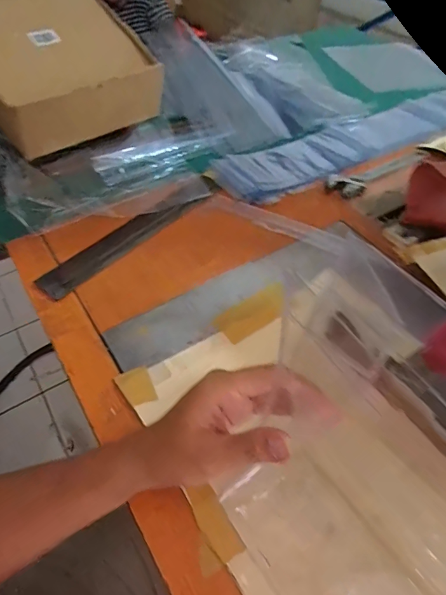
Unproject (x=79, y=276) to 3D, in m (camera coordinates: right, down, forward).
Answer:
(-0.191, -0.027, 0.515)

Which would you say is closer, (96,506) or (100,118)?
(96,506)

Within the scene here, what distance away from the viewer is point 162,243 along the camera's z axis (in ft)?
1.848

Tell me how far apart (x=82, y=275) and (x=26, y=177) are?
0.258 metres

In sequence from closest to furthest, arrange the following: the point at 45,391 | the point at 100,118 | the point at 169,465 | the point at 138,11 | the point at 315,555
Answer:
the point at 169,465 → the point at 315,555 → the point at 100,118 → the point at 45,391 → the point at 138,11

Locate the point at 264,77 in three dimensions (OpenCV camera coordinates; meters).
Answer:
(0.103, -0.542, 0.954)

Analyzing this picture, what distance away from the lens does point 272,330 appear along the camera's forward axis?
449 millimetres

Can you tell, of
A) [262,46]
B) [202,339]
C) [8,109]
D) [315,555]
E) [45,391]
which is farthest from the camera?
[45,391]

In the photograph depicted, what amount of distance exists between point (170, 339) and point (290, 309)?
148mm

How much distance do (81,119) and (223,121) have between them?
0.294 metres

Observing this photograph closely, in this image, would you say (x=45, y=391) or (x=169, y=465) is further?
(x=45, y=391)

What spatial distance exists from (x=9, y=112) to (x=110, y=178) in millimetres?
168

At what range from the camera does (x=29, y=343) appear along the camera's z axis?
1.509 m

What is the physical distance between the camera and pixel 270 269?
51.1cm

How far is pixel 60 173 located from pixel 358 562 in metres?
0.684

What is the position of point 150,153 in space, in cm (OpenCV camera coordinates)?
(-12.8, -25.6, 68.7)

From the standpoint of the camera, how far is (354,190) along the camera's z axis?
637mm

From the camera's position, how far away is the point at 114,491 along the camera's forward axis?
0.308 m

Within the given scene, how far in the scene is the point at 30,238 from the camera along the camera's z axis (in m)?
0.558

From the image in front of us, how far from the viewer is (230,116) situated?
805 mm

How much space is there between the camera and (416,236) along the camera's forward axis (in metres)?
0.568

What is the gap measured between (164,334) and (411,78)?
1.054 m
